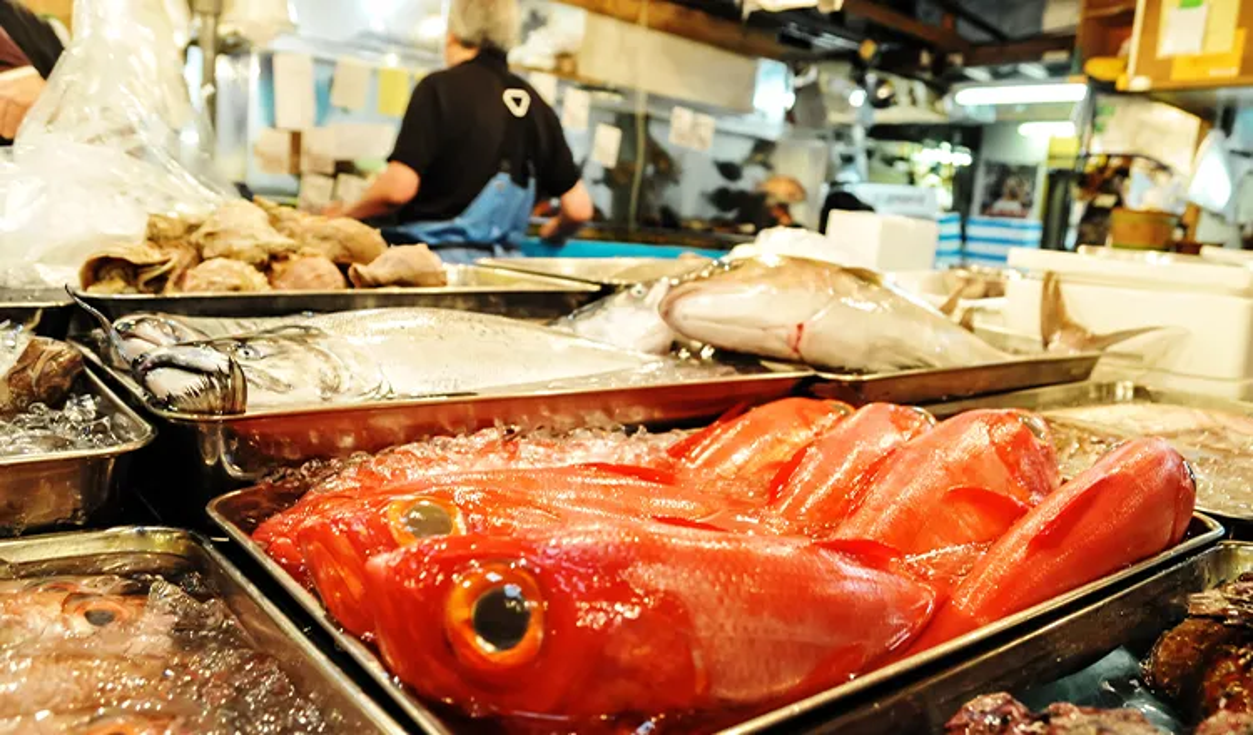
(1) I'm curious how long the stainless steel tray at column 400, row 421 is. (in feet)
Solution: 2.2
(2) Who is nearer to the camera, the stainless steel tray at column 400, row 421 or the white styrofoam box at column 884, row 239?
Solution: stainless steel tray
